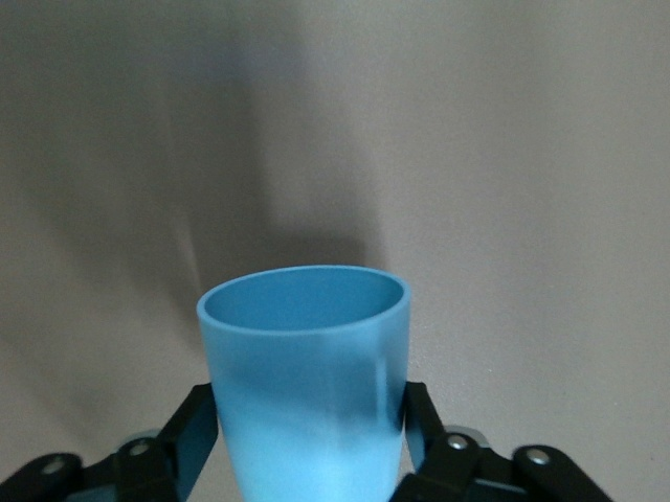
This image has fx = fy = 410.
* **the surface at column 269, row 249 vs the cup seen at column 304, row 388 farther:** surface at column 269, row 249
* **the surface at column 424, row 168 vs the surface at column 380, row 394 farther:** surface at column 424, row 168
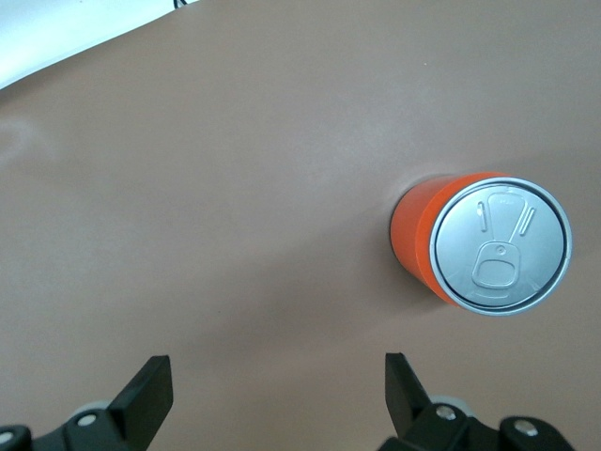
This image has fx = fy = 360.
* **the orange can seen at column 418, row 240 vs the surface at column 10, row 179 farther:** surface at column 10, row 179
